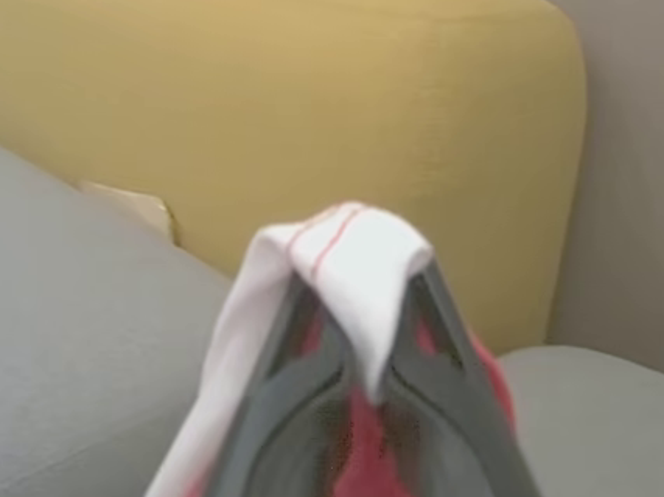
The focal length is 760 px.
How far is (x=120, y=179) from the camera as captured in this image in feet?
3.57

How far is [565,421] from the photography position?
1.952 ft

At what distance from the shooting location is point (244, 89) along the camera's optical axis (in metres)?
0.83

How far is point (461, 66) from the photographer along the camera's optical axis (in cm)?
68.4

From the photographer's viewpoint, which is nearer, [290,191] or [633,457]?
[633,457]

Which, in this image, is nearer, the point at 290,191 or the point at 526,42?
the point at 526,42

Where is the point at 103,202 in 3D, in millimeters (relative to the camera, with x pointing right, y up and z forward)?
(-324, 66, 1093)

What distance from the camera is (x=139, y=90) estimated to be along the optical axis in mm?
1000

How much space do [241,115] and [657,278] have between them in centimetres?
51.3

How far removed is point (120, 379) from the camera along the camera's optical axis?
25.61 inches

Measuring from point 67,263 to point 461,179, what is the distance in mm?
421

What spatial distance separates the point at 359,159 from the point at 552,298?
0.35 m

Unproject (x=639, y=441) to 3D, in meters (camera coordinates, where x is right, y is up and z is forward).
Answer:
(0.230, -0.145, 0.569)

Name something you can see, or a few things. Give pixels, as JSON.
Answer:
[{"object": "garment", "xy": [361, 271]}]

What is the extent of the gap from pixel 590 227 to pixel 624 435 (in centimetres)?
39.1

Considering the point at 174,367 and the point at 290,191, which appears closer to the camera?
the point at 174,367

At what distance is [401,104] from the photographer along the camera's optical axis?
0.69 metres

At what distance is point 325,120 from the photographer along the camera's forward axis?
75.2 cm
